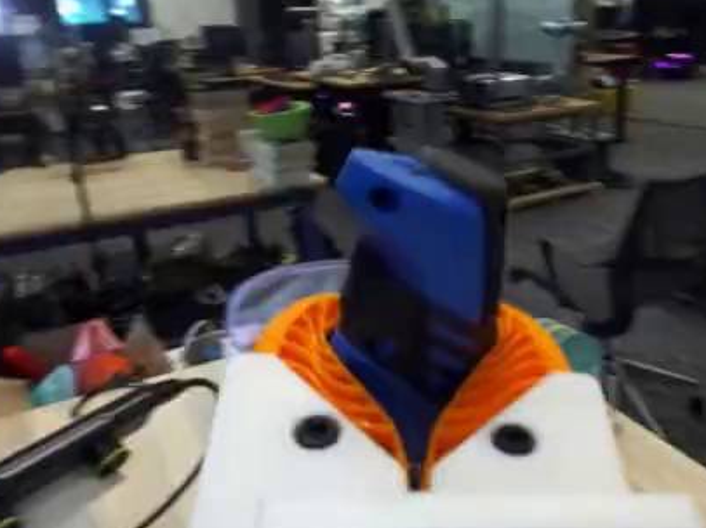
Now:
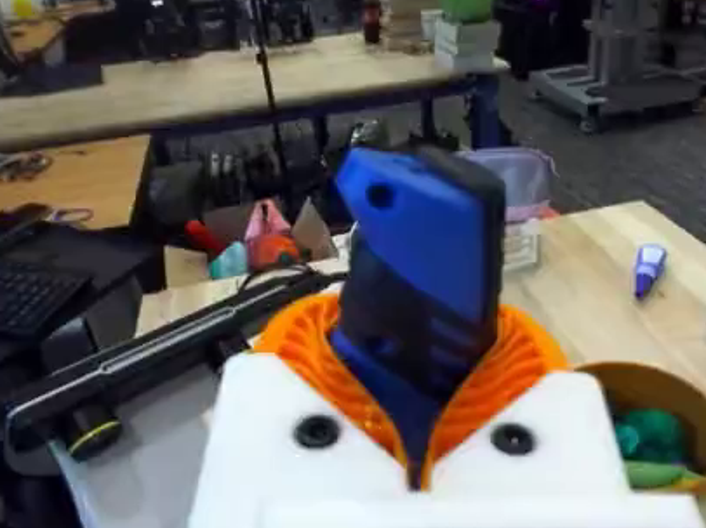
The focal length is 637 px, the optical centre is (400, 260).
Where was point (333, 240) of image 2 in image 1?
[165, 356]
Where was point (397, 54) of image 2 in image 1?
[216, 170]
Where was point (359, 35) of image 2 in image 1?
[176, 152]
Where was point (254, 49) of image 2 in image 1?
[65, 166]
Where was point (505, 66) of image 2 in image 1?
[322, 181]
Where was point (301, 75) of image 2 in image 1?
[118, 192]
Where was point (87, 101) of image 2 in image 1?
out of view
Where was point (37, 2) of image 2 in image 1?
out of view
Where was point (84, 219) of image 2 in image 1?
out of view
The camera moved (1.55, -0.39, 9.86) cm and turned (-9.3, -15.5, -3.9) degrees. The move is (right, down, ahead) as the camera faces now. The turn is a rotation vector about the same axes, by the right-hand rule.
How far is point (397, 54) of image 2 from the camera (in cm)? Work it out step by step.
In image 1: (216, 170)
Lens distortion: small
Without the rotation = (216, 170) rotated by (9.3, 15.5, 3.9) degrees = (400, 60)
Parallax in y = 60 - 54 = 6 px, too small to triangulate
Estimated depth ≈ 257.6 cm
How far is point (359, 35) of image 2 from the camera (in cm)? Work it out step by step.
In image 1: (176, 152)
Lens distortion: small
Without the rotation = (176, 152) rotated by (9.3, 15.5, 3.9) degrees = (363, 41)
Parallax in y = 41 - 35 = 6 px, too small to triangulate
Estimated depth ≈ 291.4 cm
